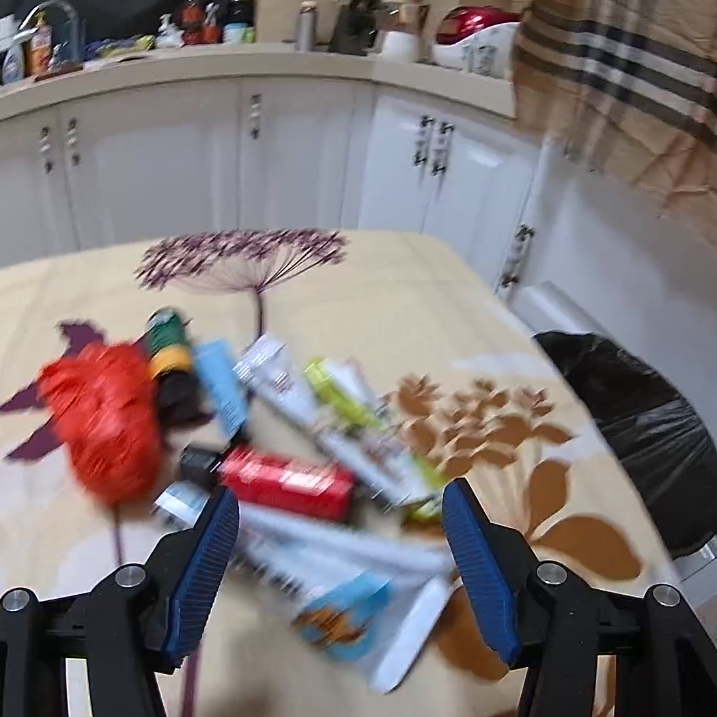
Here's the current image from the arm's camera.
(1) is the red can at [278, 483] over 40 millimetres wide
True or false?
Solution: False
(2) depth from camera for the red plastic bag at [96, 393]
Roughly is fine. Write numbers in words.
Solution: One hundred forty-three millimetres
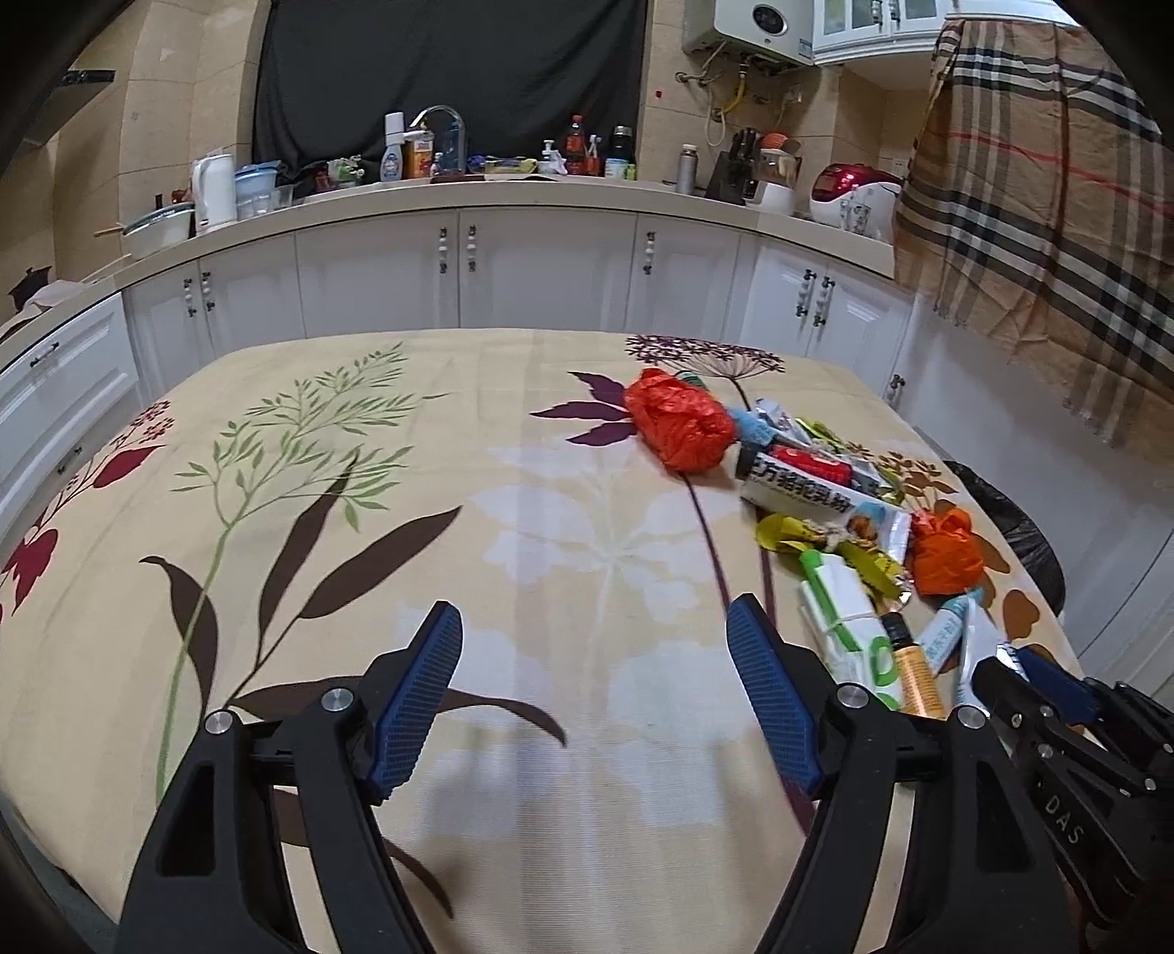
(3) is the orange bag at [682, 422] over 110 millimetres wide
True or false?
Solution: False
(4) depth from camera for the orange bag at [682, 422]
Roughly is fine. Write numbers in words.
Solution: Two hundred forty millimetres
